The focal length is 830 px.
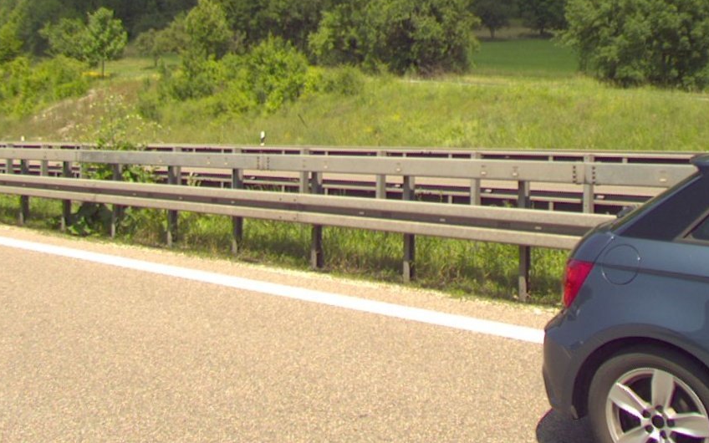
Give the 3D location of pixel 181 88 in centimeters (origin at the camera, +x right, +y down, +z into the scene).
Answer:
(-1131, -843, 5357)

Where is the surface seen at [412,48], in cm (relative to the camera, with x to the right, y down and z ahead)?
(431, -1242, 6096)

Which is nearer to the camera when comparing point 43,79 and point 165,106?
point 165,106

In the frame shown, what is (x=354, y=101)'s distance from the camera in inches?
1647

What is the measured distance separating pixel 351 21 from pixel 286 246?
5659cm

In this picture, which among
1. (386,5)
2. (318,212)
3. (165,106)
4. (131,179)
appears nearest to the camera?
(318,212)

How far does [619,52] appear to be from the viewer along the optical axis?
54.9 metres

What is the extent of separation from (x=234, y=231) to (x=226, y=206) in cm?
55

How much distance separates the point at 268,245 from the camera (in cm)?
1019

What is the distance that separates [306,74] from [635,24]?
22525mm

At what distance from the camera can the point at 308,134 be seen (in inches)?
1569

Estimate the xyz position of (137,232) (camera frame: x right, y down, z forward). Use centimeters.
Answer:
(-300, 14, 1159)

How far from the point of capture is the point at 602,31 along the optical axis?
56674 millimetres

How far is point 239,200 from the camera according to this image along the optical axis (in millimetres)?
9654

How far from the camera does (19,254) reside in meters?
9.87

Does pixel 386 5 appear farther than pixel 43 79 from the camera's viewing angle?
No

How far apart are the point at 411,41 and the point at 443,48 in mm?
2674

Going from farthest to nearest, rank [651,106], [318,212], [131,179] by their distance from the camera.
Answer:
[651,106]
[131,179]
[318,212]

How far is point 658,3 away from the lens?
5425cm

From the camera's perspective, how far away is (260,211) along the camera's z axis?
30.7ft

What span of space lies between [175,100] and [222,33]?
20.9 feet

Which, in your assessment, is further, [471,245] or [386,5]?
[386,5]

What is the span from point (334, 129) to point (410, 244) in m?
32.0
